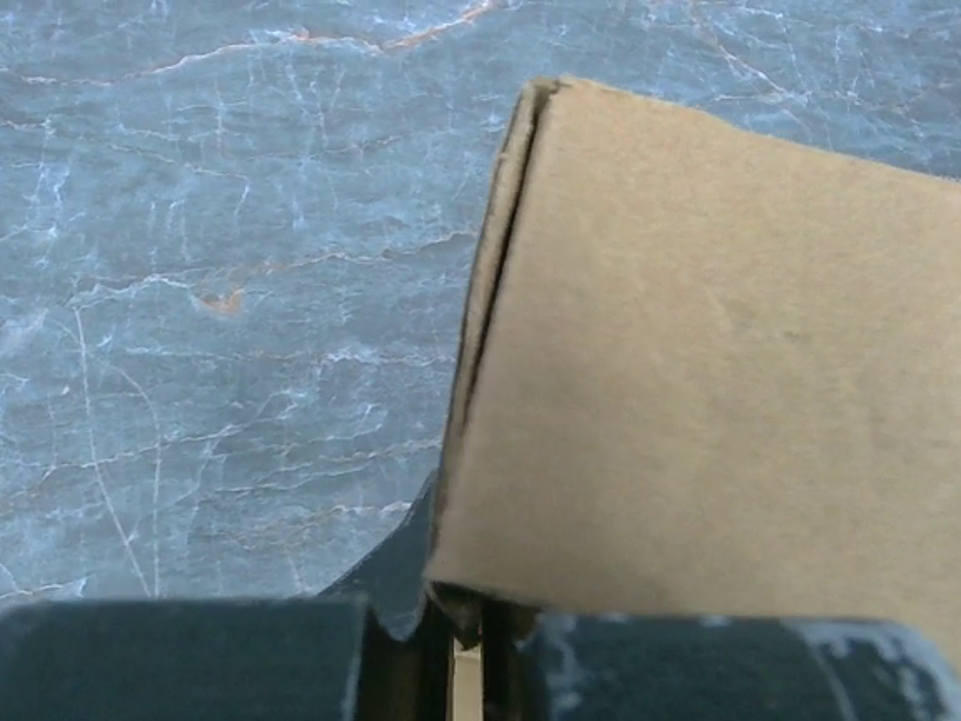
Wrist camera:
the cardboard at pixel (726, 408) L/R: right
